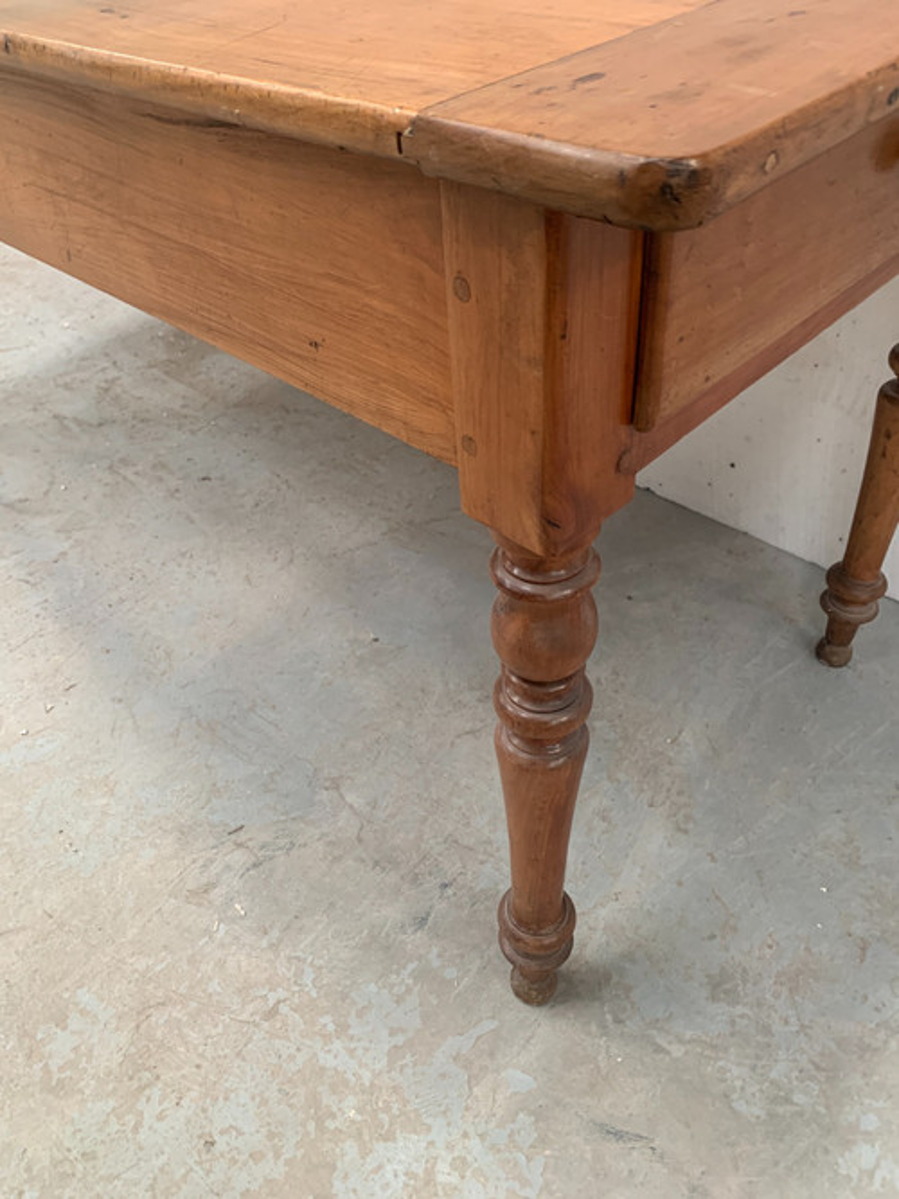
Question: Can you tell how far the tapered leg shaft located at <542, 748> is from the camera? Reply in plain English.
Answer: Approximately 131 centimeters.

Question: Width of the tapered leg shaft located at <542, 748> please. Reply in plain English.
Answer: Approximately 8 centimeters.

